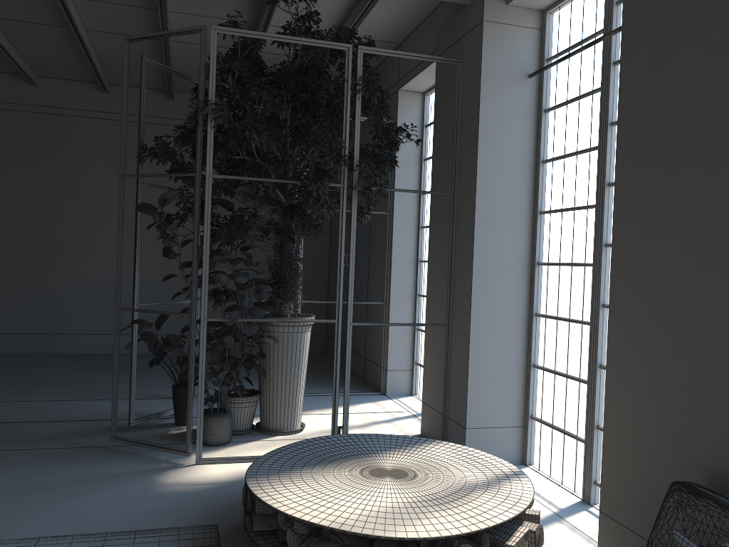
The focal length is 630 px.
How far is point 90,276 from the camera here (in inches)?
398

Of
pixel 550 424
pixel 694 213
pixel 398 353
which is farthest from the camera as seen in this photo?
pixel 398 353

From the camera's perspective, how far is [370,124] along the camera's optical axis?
550 centimetres

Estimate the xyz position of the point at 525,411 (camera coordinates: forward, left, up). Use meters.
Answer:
(5.27, -1.34, -1.15)

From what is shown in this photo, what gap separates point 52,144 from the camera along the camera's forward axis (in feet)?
32.5

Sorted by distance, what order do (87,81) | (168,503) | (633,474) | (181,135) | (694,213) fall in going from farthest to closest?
(87,81)
(181,135)
(168,503)
(633,474)
(694,213)

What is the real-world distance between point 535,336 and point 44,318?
799 cm

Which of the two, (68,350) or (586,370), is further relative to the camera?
(68,350)

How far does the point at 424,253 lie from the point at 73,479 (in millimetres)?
4600

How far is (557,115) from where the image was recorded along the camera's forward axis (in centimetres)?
503

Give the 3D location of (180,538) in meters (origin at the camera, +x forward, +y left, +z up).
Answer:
(3.62, 1.05, -1.52)

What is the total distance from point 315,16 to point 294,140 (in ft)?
4.05

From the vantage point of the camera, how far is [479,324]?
5137mm

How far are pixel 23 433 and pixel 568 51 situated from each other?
18.4 ft

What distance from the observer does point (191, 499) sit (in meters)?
4.21

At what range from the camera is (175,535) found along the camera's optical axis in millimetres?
3662

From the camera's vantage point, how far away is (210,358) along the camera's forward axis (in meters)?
10.1

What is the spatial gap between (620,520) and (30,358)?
883 centimetres

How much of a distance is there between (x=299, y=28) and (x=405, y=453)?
361cm

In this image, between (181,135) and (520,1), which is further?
(181,135)

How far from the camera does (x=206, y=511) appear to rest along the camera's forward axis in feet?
13.2

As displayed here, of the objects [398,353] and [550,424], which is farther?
[398,353]

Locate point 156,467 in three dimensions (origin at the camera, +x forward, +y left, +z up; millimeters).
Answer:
(4820, 1584, -1481)
